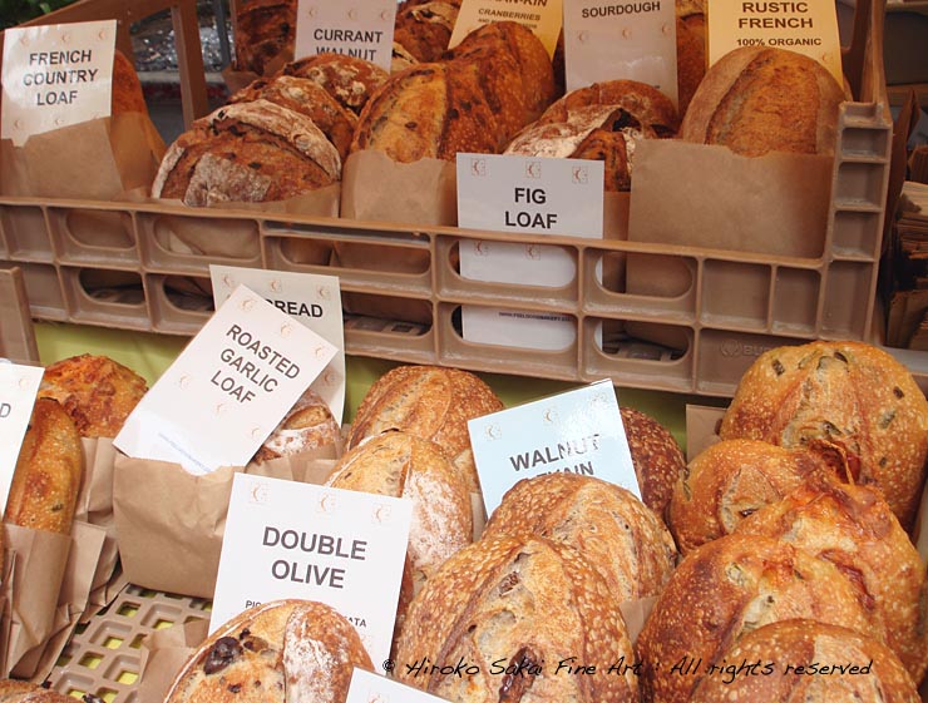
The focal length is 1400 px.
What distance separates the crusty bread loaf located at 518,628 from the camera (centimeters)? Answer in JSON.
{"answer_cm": 79.4}
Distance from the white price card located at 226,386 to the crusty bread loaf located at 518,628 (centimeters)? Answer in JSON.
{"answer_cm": 38.1}
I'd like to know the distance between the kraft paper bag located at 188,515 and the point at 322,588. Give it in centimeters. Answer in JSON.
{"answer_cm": 17.9}
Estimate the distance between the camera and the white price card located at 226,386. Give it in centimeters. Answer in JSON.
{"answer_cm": 108.1}
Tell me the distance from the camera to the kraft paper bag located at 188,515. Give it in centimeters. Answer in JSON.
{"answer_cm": 103.3}
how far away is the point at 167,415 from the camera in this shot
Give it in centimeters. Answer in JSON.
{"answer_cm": 107.4}
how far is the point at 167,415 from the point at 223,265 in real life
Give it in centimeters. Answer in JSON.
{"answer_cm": 14.3}
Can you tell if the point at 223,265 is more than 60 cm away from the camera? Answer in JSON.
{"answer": true}
